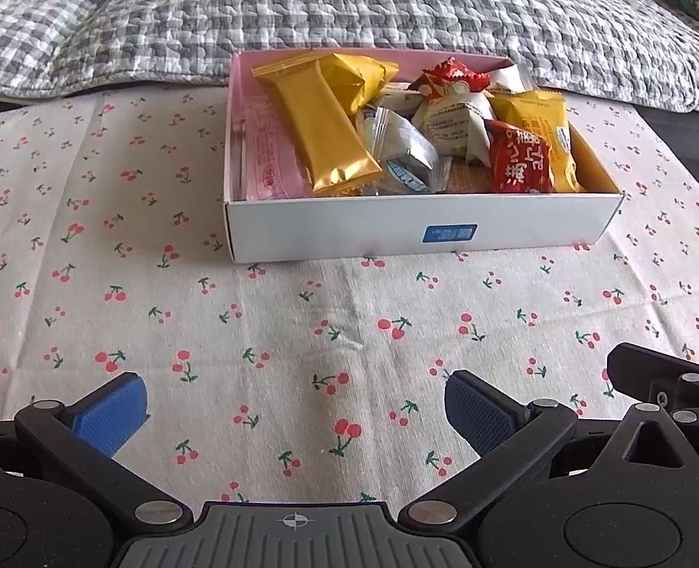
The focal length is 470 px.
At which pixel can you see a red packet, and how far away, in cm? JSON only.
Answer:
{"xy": [522, 160], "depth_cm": 25.2}

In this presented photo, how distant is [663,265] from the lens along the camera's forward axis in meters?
0.294

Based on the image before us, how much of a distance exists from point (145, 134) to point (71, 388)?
0.751ft

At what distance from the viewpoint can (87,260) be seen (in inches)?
10.26

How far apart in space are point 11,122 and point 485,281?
1.450 ft

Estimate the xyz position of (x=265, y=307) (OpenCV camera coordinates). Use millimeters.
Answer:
(-45, 13, 252)

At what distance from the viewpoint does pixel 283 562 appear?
0.172 ft

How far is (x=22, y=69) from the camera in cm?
36.3

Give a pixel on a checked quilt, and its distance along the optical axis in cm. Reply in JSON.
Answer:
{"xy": [359, 0], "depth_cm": 40.8}

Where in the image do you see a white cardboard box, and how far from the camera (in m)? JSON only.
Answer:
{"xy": [422, 229], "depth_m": 0.259}

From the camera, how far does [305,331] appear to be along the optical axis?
0.791ft

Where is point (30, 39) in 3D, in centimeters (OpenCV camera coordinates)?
(-35.2, -27.5, 38.1)

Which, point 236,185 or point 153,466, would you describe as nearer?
point 153,466

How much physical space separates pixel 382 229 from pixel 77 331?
0.594ft

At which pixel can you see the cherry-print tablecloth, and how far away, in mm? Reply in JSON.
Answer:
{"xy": [234, 332], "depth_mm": 242}

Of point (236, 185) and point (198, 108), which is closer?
point (236, 185)

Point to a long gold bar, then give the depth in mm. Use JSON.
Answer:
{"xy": [318, 126], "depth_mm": 248}

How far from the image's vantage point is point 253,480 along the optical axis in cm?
19.4

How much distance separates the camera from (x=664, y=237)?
0.316 metres

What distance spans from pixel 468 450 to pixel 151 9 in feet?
1.604

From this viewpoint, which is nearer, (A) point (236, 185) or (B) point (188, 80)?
(A) point (236, 185)

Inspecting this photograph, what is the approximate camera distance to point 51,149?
1.072 feet
